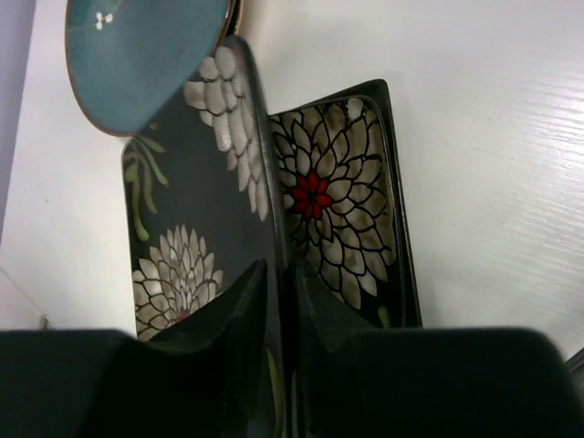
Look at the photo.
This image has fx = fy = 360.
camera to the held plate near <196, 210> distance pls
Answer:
21.2 centimeters
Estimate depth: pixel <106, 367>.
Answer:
3.2 centimeters
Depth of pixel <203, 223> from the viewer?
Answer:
21.0 centimeters
